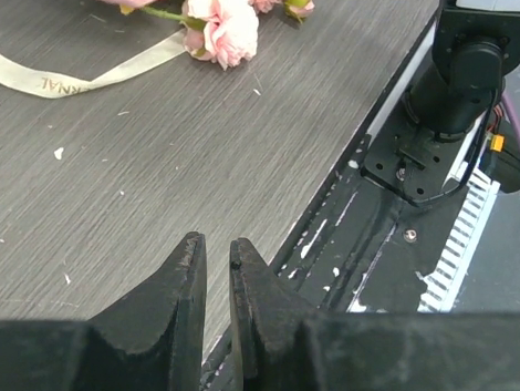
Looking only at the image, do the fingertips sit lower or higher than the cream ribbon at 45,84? lower
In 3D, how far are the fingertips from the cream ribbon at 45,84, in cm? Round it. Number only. 32
